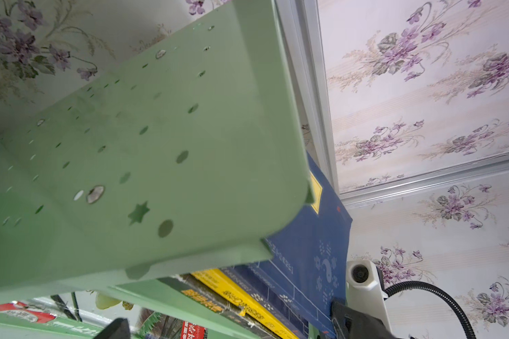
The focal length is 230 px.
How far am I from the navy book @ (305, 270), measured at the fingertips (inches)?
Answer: 4.1
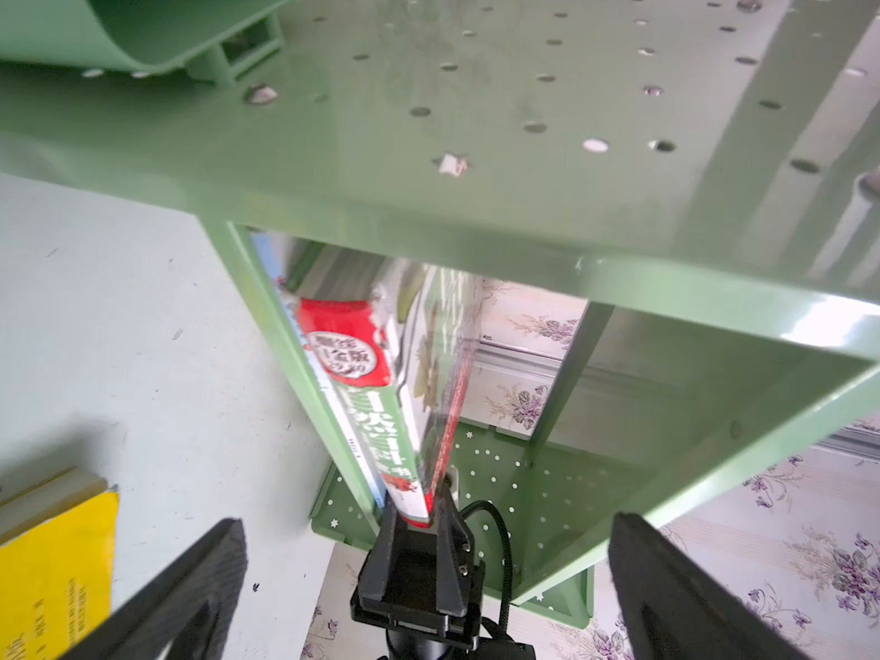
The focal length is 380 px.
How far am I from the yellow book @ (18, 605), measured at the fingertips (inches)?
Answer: 7.9
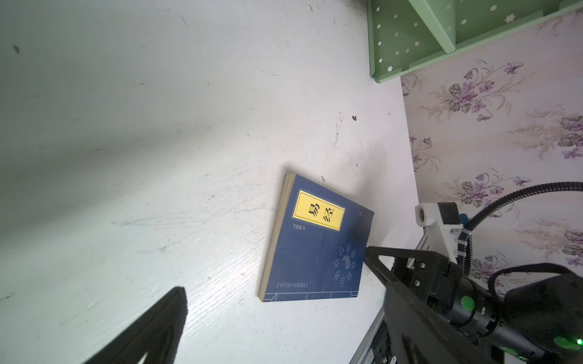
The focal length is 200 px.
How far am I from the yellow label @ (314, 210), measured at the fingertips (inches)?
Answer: 6.5
